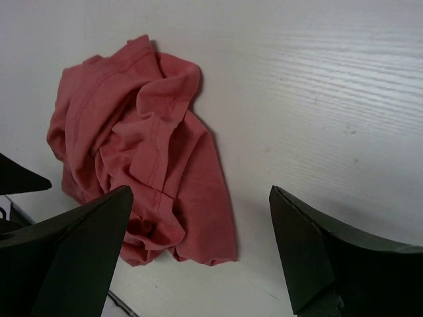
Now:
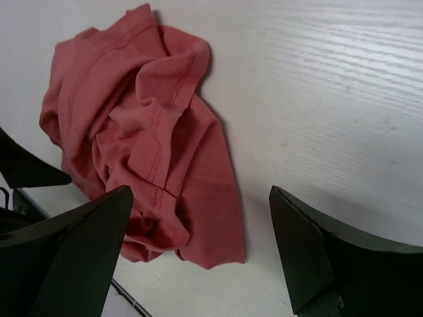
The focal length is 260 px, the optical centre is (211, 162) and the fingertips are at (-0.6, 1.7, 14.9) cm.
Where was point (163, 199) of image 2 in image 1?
[161, 200]
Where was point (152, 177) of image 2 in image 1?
[151, 182]
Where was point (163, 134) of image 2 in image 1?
[161, 142]
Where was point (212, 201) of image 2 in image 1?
[205, 202]
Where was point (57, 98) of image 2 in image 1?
[64, 116]
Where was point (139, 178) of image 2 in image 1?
[139, 183]
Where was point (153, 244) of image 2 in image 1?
[152, 242]
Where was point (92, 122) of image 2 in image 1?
[97, 136]
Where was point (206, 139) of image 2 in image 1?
[198, 148]
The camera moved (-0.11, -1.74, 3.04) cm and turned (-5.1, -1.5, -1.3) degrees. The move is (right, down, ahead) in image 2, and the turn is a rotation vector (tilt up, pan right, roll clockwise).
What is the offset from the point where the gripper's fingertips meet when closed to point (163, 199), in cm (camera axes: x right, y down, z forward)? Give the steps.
In image 1: (161, 200)
Lens distortion: small
Corrected for the turn = (161, 200) rotated by (5.1, 1.5, 1.3) degrees = (168, 175)
Shift in y = 175 - 199 = -24 px
Pixels from centre = 175 - 162 = 13 px
Depth = (focal length * move down - pixels from centre * move ahead) / shift = (260 * (-1.74) - 13 * 3.04) / (-24) = (-452.4 - 39.52) / (-24) = -491.92 / (-24) = 20.5 cm
Right of the camera = (x - centre x) * depth / focal length = (163 - 211) * 20.5 / 260 = -3.8 cm
Down from the camera = (y - centre y) * depth / focal length = (199 - 162) * 20.5 / 260 = 2.9 cm
Offset = (right, down, depth) - fingertips = (-3.8, 2.9, 20.5) - (-0.6, 1.7, 14.9) = (-3.2, 1.2, 5.6) cm
Between the fingers? no
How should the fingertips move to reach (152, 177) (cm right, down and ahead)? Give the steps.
In image 1: (151, 182)
Lens distortion: small
Corrected for the turn = (151, 182) rotated by (5.1, 1.5, 1.3) degrees = (158, 157)
Shift in y = 157 - 177 = -20 px
Pixels from centre = 157 - 162 = -5 px
Depth = (focal length * move down - pixels from centre * move ahead) / shift = (260 * (-1.74) - (-5) * 3.04) / (-20) = (-452.4 - (-15.2)) / (-20) = -437.2 / (-20) = 21.9 cm
Right of the camera = (x - centre x) * depth / focal length = (152 - 211) * 21.9 / 260 = -5.0 cm
Down from the camera = (y - centre y) * depth / focal length = (177 - 162) * 21.9 / 260 = 1.3 cm
Offset = (right, down, depth) - fingertips = (-5.0, 1.3, 21.9) - (-0.6, 1.7, 14.9) = (-4.4, -0.4, 7.0) cm
Between the fingers? no
